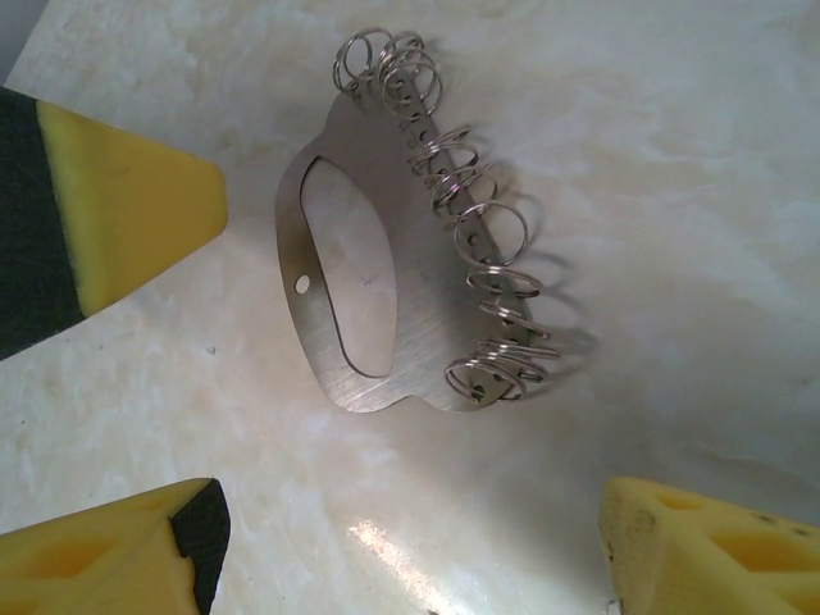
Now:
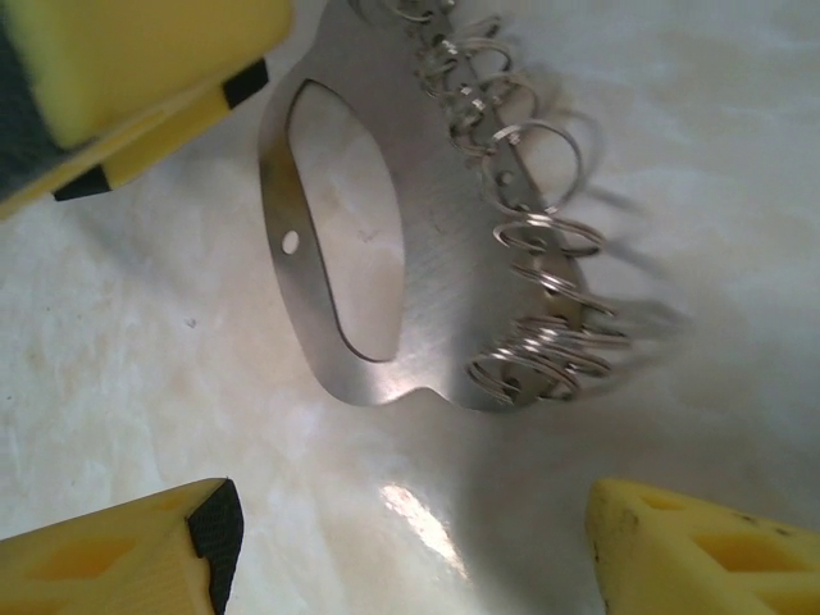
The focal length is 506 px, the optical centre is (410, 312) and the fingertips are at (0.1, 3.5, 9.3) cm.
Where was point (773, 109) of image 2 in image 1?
[652, 198]
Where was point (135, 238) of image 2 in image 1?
[158, 280]
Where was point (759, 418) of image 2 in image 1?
[646, 408]
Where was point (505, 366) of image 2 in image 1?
[474, 375]
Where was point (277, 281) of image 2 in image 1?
[290, 315]
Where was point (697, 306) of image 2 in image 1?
[605, 332]
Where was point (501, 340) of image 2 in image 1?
[471, 353]
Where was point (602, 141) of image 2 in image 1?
[543, 215]
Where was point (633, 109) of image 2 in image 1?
[563, 194]
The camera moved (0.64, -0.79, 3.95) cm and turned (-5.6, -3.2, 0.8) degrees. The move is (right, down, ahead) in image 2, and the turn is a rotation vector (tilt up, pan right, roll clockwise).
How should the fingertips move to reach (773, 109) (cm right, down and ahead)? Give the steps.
Match in image 1: (652, 198)
Lens distortion: small
Without the rotation = (652, 198) rotated by (5.6, 3.2, -0.8) degrees = (693, 137)
Disparity in x = 693 - 773 = -80 px
Pixels from centre = 693 - 410 = 283 px
Depth = (focal length × move right - pixels from centre × move ahead) / disparity = (506 × 0.64 - 283 × 3.95) / (-80) = (323.84 - 1117.85) / (-80) = -794.01 / (-80) = 9.9 cm
Right of the camera = (x - centre x) × depth / focal length = (773 - 410) × 9.9 / 506 = 7.1 cm
Down from the camera = (y - centre y) × depth / focal length = (109 - 312) × 9.9 / 506 = -4.0 cm
From the fingertips = (right, down, depth) - fingertips = (7.1, -4.0, 9.9) - (0.1, 3.5, 9.3) = (7.0, -7.5, 0.6) cm
Would closing now pinch that exact spot? no
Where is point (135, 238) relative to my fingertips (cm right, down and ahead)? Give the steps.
Match in image 1: (158, 280)
Lens distortion: small
Without the rotation = (158, 280) rotated by (5.6, 3.2, -0.8) degrees = (189, 235)
Disparity in x = 189 - 135 = 54 px
Pixels from centre = 189 - 410 = -221 px
Depth = (focal length × move right - pixels from centre × move ahead) / disparity = (506 × 0.64 - (-221) × 3.95) / 54 = (323.84 - (-872.95)) / 54 = 1196.79 / 54 = 22.2 cm
Right of the camera = (x - centre x) × depth / focal length = (135 - 410) × 22.2 / 506 = -12.1 cm
Down from the camera = (y - centre y) × depth / focal length = (238 - 312) × 22.2 / 506 = -3.2 cm
From the fingertips = (right, down, depth) - fingertips = (-12.1, -3.2, 22.2) - (0.1, 3.5, 9.3) = (-12.2, -6.7, 12.9) cm
Would closing now pinch that exact spot? no
